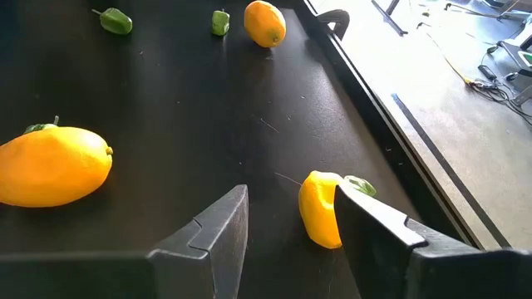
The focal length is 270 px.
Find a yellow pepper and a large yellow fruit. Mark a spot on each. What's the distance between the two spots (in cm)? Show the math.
Yellow pepper: pixel (320, 207), depth ≈ 22.7 cm
Large yellow fruit: pixel (51, 164), depth ≈ 18.3 cm
Gap across the image ≈ 19.7 cm
Depth gap = 22.7 − 18.3 = 4.4 cm
Straight-line distance = √(gap across the image² + depth gap²) = √(19.7² + 4.4²) = 20.2 cm
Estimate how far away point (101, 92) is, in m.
0.296
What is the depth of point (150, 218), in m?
0.227
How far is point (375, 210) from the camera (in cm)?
7.9
